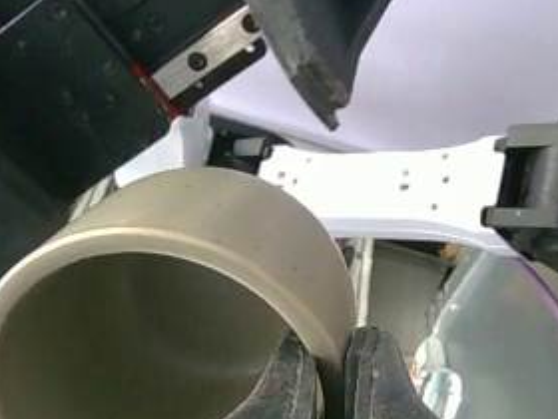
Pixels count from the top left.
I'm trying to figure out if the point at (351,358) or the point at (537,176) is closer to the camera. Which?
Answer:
the point at (351,358)
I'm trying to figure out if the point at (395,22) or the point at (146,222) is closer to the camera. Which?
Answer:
the point at (146,222)
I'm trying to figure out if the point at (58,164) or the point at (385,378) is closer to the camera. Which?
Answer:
the point at (385,378)
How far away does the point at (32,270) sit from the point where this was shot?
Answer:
around 0.130 m
